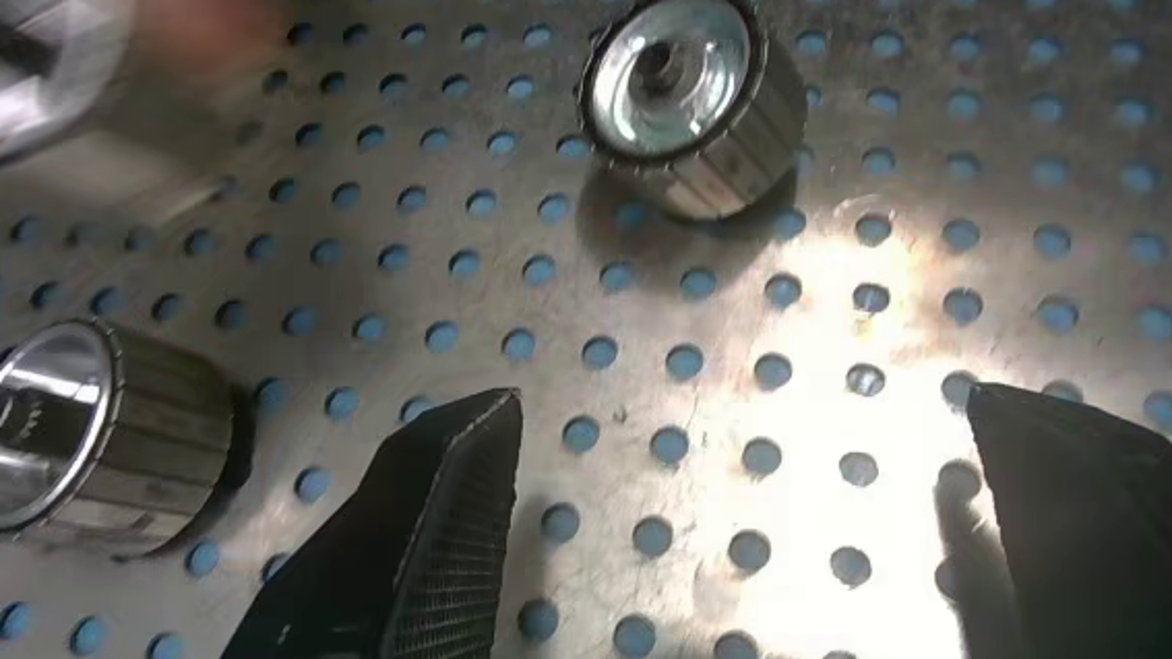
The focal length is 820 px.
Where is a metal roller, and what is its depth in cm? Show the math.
Pixel: (691, 93)
Edges: (627, 17), (762, 194)
Size in pixels = √((762 - 627)² + (194 - 17)²) = 223 px
Real size ≈ 3.9 cm
Distance = focal length · real size / size in pixels = 820 · 3.9 / 223 = 14.3 cm
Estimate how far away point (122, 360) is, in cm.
12.7
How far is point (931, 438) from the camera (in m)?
0.123
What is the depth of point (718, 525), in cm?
12.2
